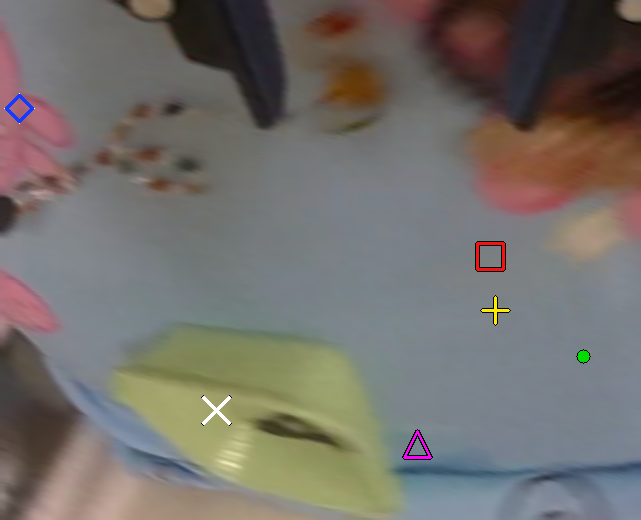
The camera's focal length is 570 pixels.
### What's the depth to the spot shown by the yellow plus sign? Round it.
0.25 m

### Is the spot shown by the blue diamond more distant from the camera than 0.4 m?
no

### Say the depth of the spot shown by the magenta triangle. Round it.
0.38 m

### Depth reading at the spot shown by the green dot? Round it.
0.25 m

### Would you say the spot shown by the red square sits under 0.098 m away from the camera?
no

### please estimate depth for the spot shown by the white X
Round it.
0.44 m

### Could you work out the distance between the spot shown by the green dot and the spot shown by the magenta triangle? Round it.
0.17 m

